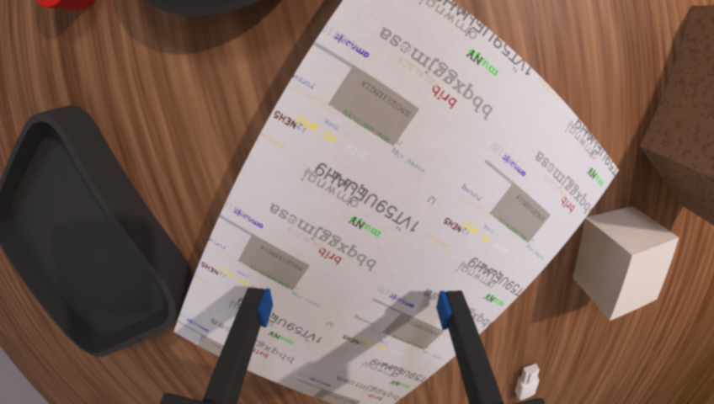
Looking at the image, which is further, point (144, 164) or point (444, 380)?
point (444, 380)

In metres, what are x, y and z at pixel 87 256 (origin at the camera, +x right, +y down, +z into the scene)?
(-0.183, 0.037, 0.159)

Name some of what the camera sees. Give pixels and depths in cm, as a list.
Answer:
- plug (527,382): 19.9 cm
- tray (83,238): 15.4 cm
- cube (623,260): 11.9 cm
- book (393,201): 12.3 cm

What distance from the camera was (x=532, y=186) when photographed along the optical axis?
0.12 meters

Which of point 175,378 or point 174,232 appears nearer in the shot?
point 174,232

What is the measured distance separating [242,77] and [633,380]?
50.0 centimetres

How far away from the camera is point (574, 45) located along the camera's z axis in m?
0.12

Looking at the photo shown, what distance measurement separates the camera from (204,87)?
127 mm

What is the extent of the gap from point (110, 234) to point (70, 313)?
4.64 inches

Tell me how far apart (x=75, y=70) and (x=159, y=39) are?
0.211 ft

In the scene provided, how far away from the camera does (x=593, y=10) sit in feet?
0.36

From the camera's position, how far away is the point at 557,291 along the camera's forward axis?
0.17 metres

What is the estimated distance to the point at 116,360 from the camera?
207mm

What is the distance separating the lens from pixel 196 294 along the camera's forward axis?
0.14m

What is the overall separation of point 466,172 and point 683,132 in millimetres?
138

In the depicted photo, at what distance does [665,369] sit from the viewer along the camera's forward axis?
0.25 meters

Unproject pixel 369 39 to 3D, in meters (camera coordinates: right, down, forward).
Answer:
(0.004, -0.056, 0.100)

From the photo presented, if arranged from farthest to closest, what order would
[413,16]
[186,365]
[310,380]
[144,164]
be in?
1. [186,365]
2. [310,380]
3. [144,164]
4. [413,16]
